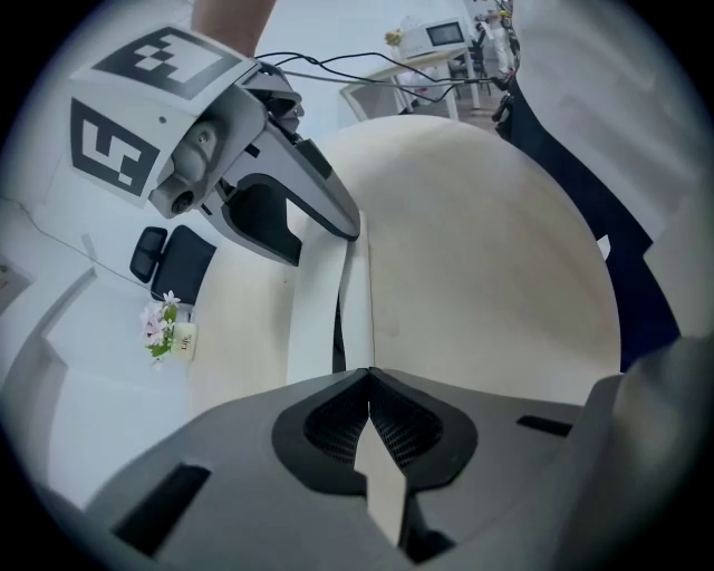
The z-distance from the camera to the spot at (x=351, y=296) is 135 mm.
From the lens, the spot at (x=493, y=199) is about 113 mm away.
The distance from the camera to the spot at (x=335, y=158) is 281 mm.
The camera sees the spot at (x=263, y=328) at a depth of 205 mm.
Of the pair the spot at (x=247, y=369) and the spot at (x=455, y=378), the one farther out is the spot at (x=247, y=369).
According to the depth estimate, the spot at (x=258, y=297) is 238 mm from the camera.
